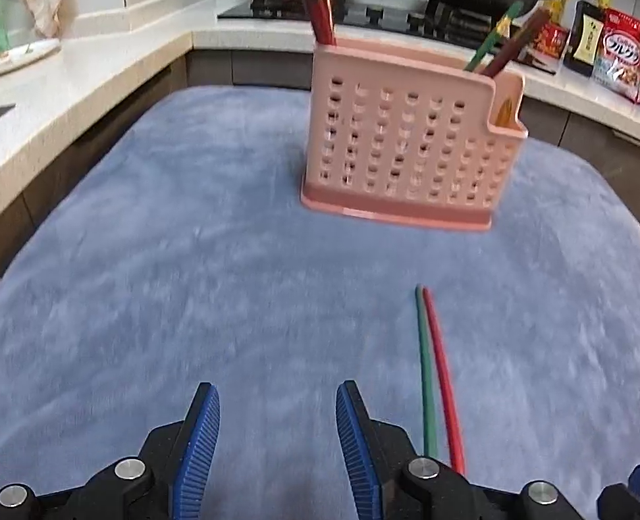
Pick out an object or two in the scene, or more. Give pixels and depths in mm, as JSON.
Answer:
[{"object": "blue cloth", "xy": [157, 286], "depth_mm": 275}]

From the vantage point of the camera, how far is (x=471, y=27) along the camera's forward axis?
863 millimetres

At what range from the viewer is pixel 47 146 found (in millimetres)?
350

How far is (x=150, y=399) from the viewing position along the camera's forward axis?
0.212m

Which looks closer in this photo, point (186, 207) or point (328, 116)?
point (328, 116)

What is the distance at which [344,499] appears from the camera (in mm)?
188

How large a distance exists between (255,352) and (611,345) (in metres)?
0.304

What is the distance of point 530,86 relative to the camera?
68.7 centimetres

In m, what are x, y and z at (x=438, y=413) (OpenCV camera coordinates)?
(0.075, 0.093, 0.231)

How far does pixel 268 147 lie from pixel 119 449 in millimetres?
341

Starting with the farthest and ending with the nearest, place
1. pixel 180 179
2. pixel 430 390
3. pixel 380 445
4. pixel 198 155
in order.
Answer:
pixel 198 155, pixel 180 179, pixel 430 390, pixel 380 445

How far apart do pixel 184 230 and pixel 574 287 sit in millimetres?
358

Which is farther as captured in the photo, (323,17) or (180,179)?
(180,179)

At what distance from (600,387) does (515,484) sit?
123mm

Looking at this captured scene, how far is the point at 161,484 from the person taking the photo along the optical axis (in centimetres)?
6.8

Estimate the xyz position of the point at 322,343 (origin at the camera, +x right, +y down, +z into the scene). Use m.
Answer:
(0.002, 0.054, 0.258)

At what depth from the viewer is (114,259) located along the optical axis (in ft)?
0.946

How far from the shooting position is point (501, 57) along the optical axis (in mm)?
265
